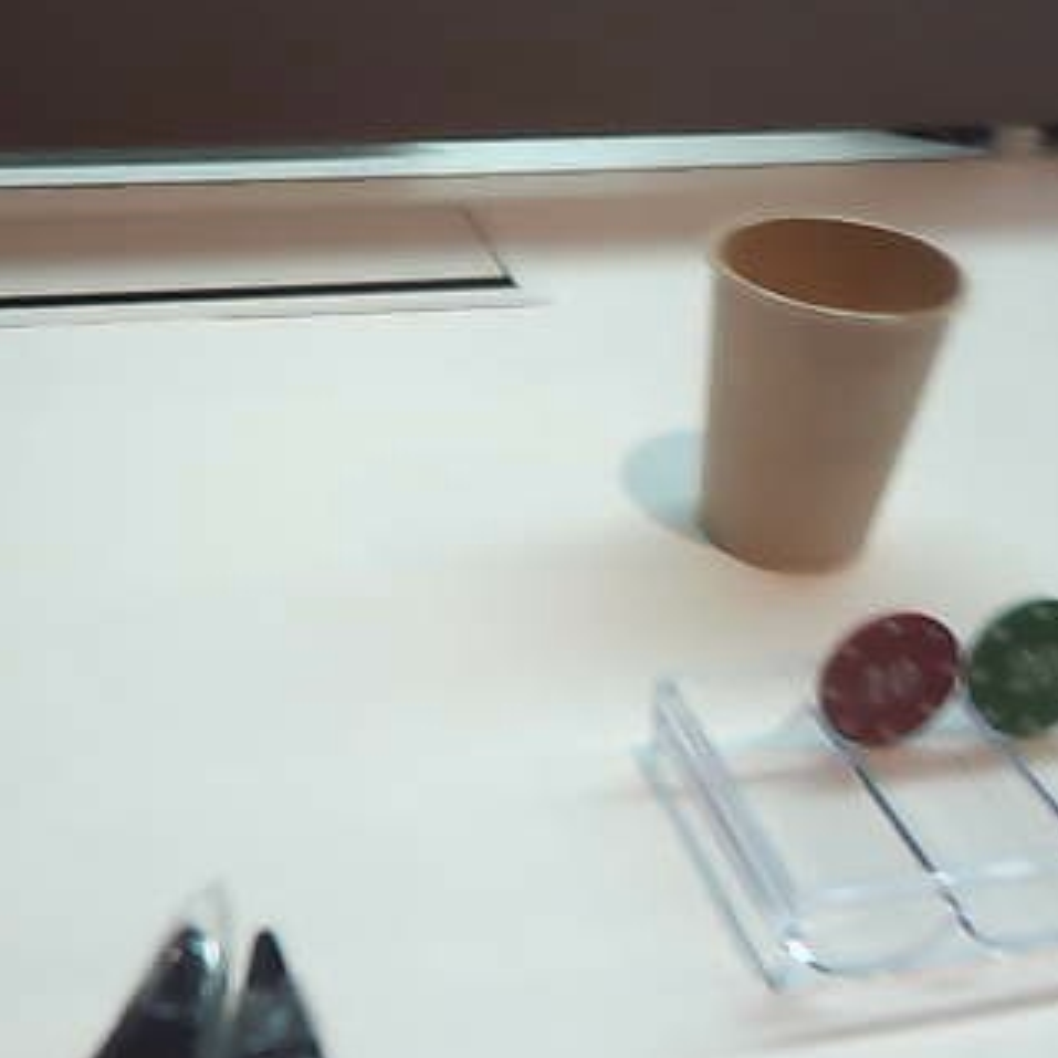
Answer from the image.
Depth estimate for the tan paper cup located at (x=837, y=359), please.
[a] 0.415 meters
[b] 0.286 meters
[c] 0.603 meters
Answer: [a]
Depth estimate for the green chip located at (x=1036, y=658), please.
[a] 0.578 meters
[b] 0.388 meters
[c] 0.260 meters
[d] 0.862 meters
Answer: [b]
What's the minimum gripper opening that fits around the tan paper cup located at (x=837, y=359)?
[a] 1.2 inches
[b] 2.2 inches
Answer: [b]
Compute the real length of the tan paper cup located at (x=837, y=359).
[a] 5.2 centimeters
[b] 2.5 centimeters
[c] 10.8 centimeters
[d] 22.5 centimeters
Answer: [c]
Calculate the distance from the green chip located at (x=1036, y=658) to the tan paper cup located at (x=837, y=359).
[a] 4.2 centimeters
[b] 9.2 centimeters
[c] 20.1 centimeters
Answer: [b]
